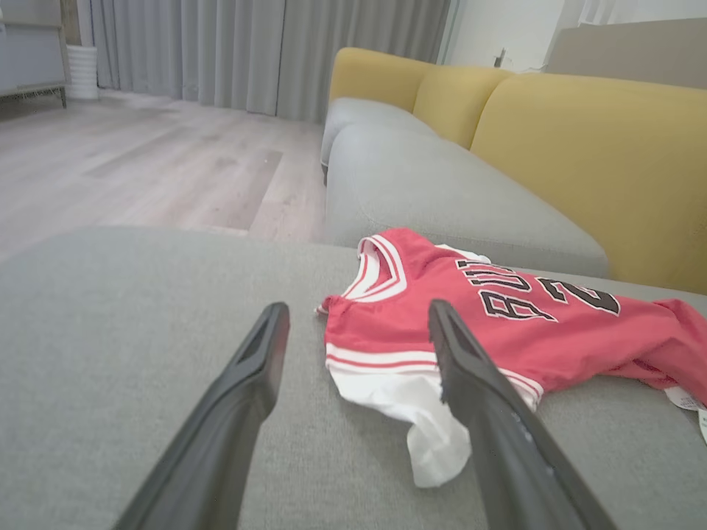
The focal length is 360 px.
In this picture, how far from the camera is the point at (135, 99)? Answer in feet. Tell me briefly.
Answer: It's 10.1 ft away.
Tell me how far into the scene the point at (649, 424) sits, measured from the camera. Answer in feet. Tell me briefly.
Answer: About 0.8 ft from the camera.
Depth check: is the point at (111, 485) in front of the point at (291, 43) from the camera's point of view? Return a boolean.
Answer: True
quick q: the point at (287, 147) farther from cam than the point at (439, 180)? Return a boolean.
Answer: True
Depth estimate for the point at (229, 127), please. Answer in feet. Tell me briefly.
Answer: Somewhere near 8.9 ft.
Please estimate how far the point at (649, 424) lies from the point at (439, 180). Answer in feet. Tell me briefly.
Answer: 2.3 ft or so.
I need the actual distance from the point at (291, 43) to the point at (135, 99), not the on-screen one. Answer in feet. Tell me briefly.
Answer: Around 4.7 ft.
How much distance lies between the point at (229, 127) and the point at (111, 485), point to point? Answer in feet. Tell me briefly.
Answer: Estimated: 9.6 ft.
